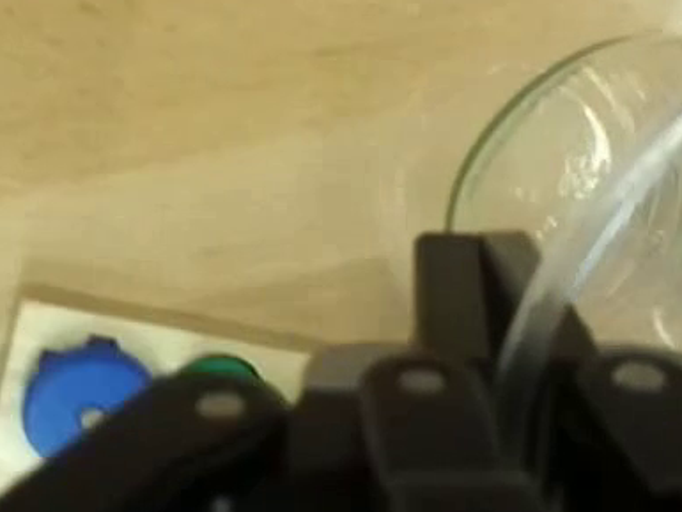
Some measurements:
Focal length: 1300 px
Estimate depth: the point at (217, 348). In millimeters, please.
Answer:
The point at (217, 348) sits about 378 millimeters away.
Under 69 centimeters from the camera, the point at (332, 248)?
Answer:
yes
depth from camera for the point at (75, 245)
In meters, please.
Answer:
Looks like 0.368 meters.
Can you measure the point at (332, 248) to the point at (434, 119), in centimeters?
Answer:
About 4.8 centimeters apart.
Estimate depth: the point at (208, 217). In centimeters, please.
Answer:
37.2 centimeters, roughly.
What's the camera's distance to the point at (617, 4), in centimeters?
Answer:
Close to 37.2 centimeters.
